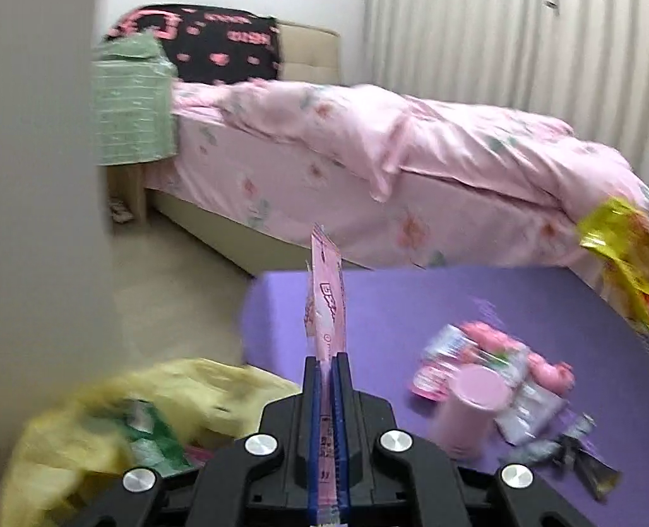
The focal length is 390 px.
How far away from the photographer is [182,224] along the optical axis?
5.461 ft

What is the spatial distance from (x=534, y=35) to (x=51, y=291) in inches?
106.41

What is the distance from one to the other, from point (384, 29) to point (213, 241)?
2230mm

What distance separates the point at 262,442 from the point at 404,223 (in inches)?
32.80

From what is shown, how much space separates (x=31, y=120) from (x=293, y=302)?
0.354 m

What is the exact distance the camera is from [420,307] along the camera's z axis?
48.0 centimetres

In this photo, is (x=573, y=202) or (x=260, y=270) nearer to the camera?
(x=573, y=202)

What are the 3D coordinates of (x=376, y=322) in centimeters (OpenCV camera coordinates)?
(6.0, 6.8, 44.4)

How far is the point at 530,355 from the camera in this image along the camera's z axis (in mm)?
372

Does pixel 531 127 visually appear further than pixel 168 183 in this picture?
No

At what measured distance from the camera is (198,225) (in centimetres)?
156.1

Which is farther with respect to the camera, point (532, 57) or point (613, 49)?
point (532, 57)

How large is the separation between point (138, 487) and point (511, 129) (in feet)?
4.799

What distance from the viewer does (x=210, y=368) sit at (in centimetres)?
34.4

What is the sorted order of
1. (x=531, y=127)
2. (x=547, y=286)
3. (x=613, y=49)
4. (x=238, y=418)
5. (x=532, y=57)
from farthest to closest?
(x=532, y=57) → (x=613, y=49) → (x=531, y=127) → (x=547, y=286) → (x=238, y=418)

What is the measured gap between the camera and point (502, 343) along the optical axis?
15.31 inches

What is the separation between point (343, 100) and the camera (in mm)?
840

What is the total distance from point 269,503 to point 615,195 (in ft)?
2.419

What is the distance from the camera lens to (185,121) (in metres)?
1.427

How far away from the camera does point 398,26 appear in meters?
2.511

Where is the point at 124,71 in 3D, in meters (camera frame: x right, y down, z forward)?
(-0.845, -0.825, 1.342)

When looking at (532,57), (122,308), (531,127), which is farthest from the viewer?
(532,57)

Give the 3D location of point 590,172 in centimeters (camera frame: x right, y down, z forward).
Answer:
(49.0, -17.2, 57.9)
